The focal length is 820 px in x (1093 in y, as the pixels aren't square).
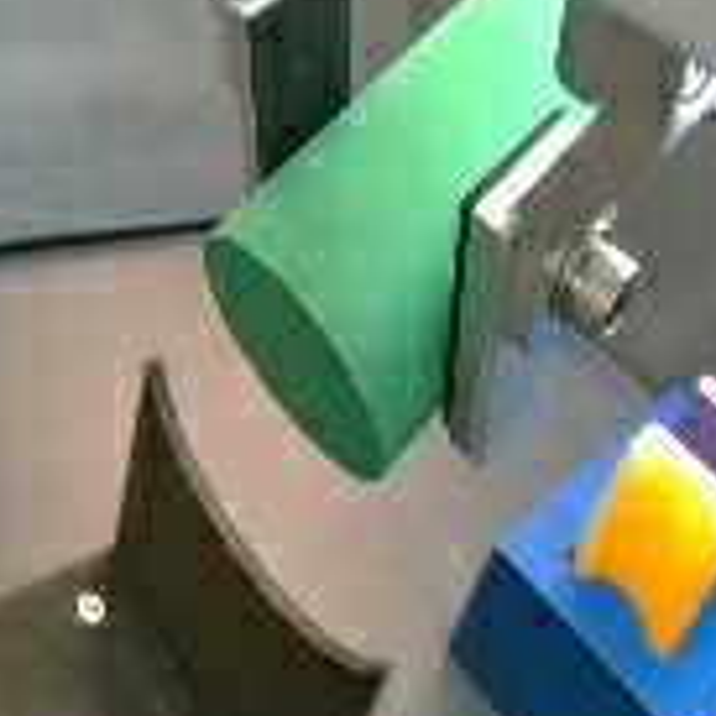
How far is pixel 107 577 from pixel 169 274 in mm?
196

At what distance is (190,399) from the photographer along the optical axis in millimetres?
410

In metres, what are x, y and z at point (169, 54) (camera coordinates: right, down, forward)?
(-0.117, -0.140, 0.520)

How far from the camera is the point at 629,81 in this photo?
100mm

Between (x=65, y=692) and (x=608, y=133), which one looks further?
(x=65, y=692)

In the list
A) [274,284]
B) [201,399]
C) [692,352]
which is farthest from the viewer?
[692,352]

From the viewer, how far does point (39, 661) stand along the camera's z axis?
0.27 meters

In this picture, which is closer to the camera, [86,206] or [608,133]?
[608,133]

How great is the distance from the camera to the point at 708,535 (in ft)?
1.02

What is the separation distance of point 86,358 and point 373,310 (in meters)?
0.31

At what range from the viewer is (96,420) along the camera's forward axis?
374mm

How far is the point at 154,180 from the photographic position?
0.50 m

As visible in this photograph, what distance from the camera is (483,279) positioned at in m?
0.12

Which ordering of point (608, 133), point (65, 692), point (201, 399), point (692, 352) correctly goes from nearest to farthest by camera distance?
point (608, 133) < point (65, 692) < point (201, 399) < point (692, 352)

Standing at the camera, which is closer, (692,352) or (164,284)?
(164,284)

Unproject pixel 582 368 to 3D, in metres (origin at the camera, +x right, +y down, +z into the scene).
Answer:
(0.163, 0.007, 0.595)

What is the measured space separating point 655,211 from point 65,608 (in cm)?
47.3

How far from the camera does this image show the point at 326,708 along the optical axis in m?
0.25

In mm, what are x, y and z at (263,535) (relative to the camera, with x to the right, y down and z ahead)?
(-42, 61, 365)

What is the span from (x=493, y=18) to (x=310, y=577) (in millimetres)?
243

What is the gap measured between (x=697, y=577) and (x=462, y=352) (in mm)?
230

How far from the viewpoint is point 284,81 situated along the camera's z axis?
142mm

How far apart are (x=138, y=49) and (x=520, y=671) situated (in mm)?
353
